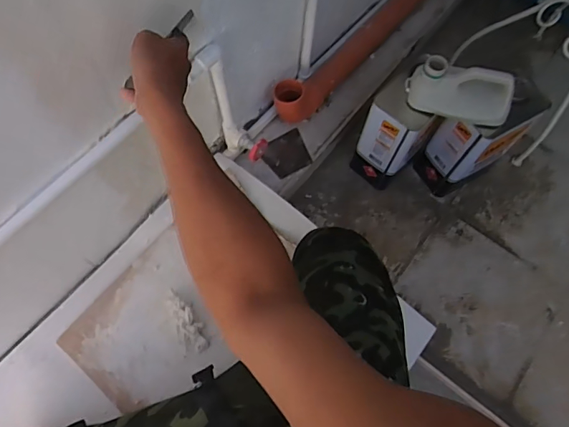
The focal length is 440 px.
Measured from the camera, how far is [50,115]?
52.9 cm

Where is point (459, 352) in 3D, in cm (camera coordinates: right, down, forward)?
(34.9, 27.6, 88.3)

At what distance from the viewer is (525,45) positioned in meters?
1.20

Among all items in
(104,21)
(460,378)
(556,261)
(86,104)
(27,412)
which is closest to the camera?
(104,21)

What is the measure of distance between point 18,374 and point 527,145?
1147 mm

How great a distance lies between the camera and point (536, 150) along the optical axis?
1060 millimetres

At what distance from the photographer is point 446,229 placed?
989 mm

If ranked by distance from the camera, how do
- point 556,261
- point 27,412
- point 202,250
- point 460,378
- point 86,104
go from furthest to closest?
point 556,261 → point 460,378 → point 27,412 → point 86,104 → point 202,250

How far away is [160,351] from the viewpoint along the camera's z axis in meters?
0.76

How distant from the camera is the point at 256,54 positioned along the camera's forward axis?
2.611ft

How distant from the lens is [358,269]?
622 mm

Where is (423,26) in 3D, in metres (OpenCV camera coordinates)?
(0.357, -0.478, 1.135)

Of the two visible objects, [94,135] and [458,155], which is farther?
[458,155]

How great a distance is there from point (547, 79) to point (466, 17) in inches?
15.12

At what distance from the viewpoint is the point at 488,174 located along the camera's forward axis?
3.422 feet

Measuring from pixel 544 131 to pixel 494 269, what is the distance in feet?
1.10

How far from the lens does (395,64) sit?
1089 millimetres

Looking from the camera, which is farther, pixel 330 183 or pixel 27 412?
pixel 330 183

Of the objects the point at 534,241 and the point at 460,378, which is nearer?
the point at 460,378

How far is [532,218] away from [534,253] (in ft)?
0.27

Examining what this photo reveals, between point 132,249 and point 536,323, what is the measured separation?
0.82 metres

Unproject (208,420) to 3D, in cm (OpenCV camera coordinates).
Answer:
(-9.8, 26.9, 57.6)

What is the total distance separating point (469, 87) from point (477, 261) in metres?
0.38
